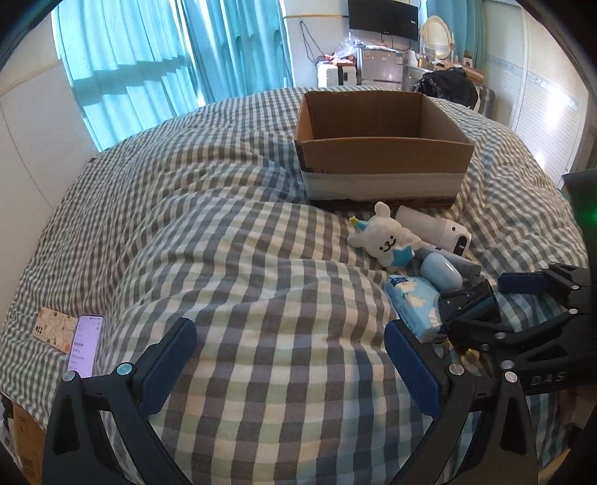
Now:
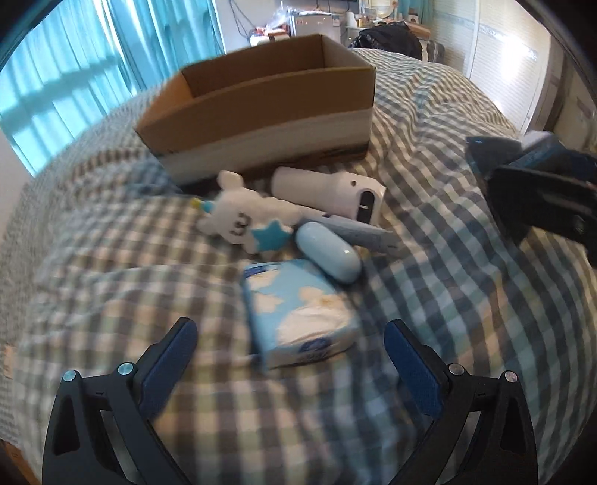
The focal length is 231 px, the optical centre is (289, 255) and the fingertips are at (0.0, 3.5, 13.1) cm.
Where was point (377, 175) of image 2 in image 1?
[460, 222]
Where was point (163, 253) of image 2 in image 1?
[329, 253]
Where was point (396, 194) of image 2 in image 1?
[473, 238]
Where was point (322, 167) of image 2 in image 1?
[423, 209]
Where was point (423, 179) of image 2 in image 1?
[492, 230]
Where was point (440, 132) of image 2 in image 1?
[502, 194]
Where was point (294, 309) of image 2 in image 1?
[434, 306]
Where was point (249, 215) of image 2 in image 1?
[395, 238]
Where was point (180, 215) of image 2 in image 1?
[330, 225]
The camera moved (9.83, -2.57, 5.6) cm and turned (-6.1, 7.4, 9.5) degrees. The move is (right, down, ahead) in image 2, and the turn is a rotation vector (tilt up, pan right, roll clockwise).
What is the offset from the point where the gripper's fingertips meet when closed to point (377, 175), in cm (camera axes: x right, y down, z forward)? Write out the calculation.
In image 1: (460, 222)
Lens distortion: too large to triangulate
Depth ≈ 21.2 cm
Right of the camera ≈ 9.0 cm
Down from the camera ≈ -8.2 cm
From the fingertips = (right, down, depth) − fingertips = (9.0, -8.2, 21.2) − (0.0, 3.5, 13.1) = (9.0, -11.7, 8.1) cm
Between the fingers? no
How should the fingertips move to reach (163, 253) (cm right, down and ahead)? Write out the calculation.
In image 1: (329, 253)
Lens distortion: too large to triangulate
Depth ≈ 15.1 cm
Right of the camera ≈ -9.3 cm
Down from the camera ≈ -0.2 cm
From the fingertips = (right, down, depth) − fingertips = (-9.3, -0.2, 15.1) − (0.0, 3.5, 13.1) = (-9.3, -3.7, 2.0) cm
Between the fingers? no
